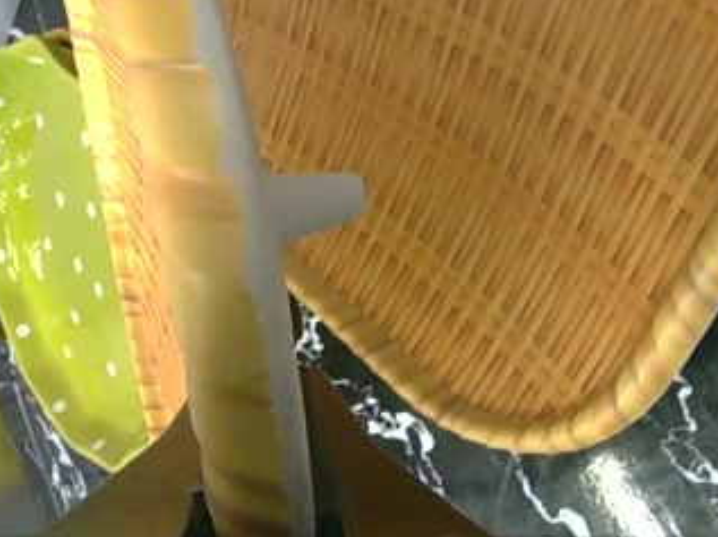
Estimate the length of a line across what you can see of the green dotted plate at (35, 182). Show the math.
Physical size ≈ 19.3 cm
Opposite edges: (5, 49), (87, 455)
Size in the image = sqrt((87 - 5)^2 + (455 - 49)^2) = 414 px
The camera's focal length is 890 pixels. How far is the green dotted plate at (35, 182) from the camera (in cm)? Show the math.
Depth = focal length * physical size / size in the image = 890 * 19.3 / 414 = 41.5 cm
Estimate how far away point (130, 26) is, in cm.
8.4
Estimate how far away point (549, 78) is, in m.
0.213
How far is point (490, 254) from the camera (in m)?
0.239
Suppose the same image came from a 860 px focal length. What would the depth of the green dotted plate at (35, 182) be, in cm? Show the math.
Depth = focal length * physical size / size in the image = 860 * 19.3 / 414 = 40.1 cm
